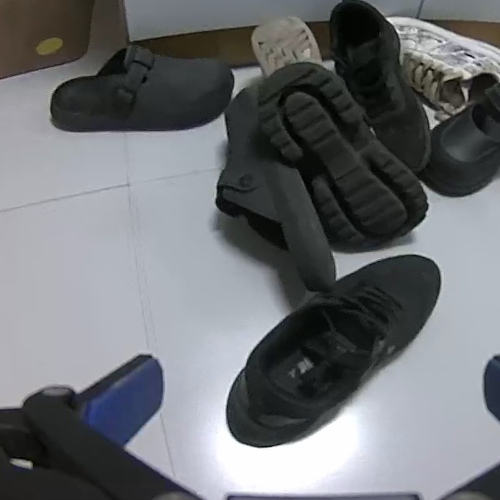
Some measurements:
How wide does the black sneaker at <313, 361> measure (centimeters)? ~9.2 centimeters
Which is farther out, the black sneaker at <313, 361> or the chunky-soled black shoe at <369, 200>? The chunky-soled black shoe
